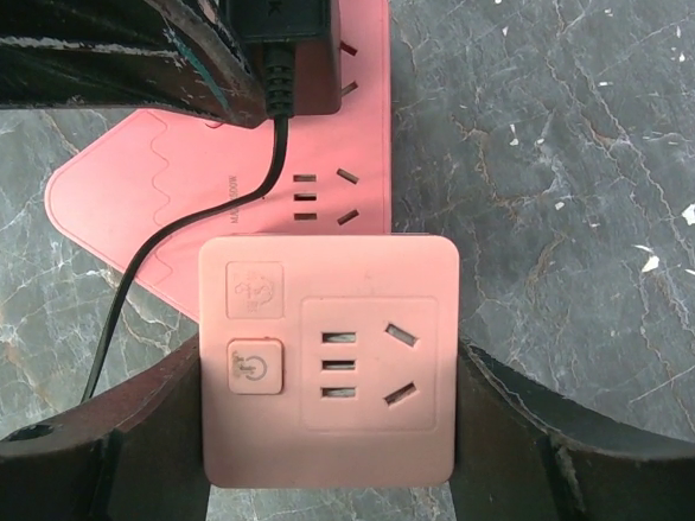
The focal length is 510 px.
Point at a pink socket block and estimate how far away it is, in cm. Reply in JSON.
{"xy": [340, 299], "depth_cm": 11.5}
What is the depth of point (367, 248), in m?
0.114
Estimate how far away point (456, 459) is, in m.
0.121
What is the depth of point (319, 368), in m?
0.116
